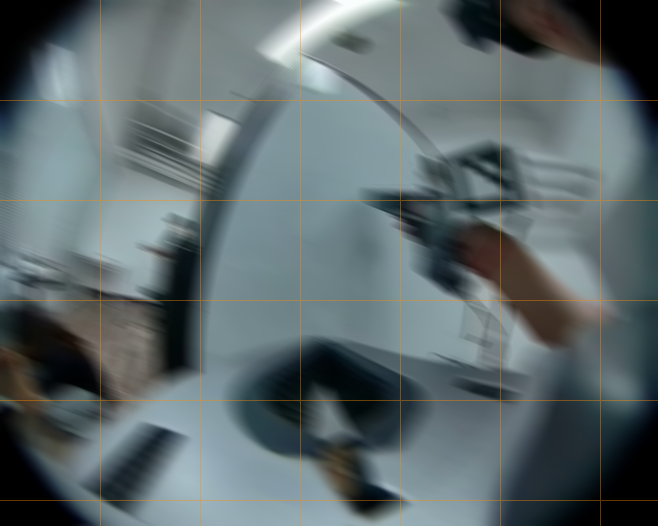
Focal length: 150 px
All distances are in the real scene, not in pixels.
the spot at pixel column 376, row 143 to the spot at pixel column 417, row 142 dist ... 30 cm
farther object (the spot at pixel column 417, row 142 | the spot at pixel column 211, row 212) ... the spot at pixel column 417, row 142
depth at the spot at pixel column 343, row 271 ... 23 cm
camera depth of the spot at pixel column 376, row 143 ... 30 cm
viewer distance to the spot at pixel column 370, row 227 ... 26 cm
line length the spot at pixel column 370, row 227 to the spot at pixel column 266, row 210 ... 17 cm
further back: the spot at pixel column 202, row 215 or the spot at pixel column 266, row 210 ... the spot at pixel column 266, row 210
